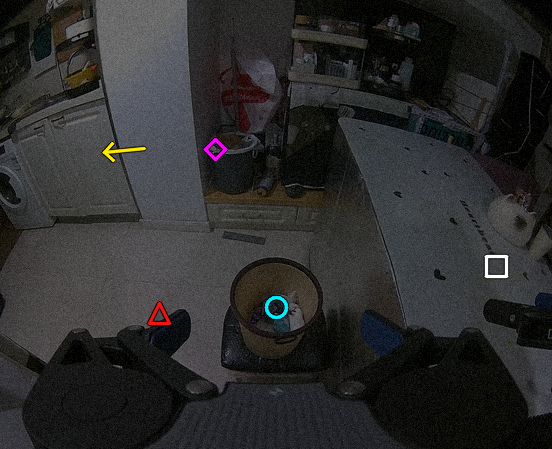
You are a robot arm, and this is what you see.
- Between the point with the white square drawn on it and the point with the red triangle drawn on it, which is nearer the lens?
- The point with the white square drawn on it.
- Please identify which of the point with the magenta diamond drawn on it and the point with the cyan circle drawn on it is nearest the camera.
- The point with the cyan circle drawn on it.
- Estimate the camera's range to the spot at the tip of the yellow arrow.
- Approximately 107.5 cm.
